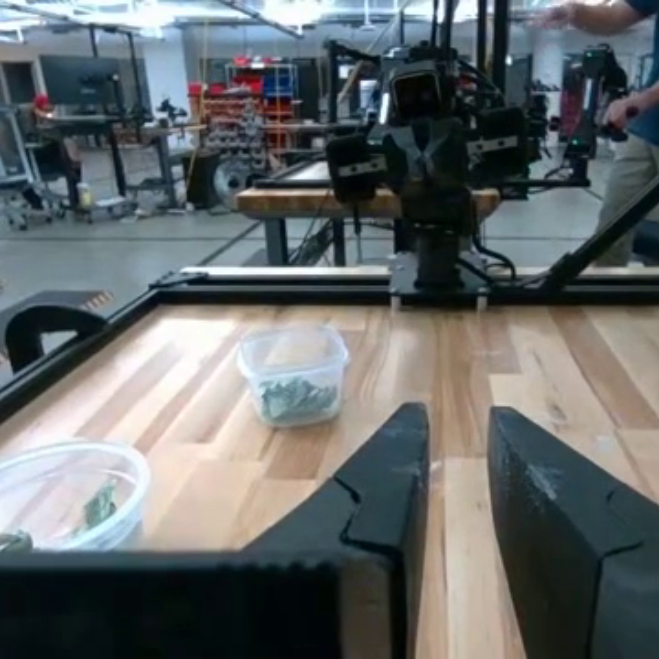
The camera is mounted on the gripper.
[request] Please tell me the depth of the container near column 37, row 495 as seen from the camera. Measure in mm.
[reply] 367 millimetres
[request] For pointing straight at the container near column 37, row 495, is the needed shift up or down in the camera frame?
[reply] down
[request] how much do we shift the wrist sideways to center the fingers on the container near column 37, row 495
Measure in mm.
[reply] left by 244 millimetres
